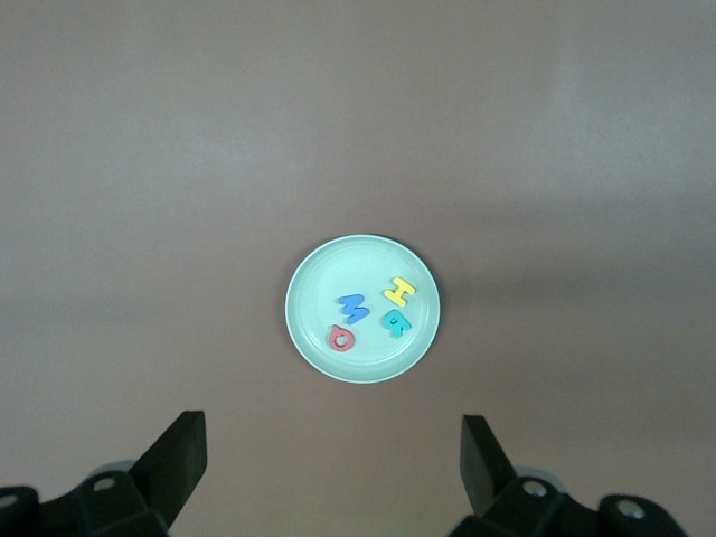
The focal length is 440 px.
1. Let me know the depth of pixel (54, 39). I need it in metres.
0.519 m
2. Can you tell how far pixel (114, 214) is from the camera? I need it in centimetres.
56.1 cm
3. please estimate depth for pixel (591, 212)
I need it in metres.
0.559 m
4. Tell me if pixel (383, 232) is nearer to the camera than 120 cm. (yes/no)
yes
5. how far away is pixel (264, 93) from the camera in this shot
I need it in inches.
20.9 in
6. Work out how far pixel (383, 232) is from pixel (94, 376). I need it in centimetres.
45.3 cm
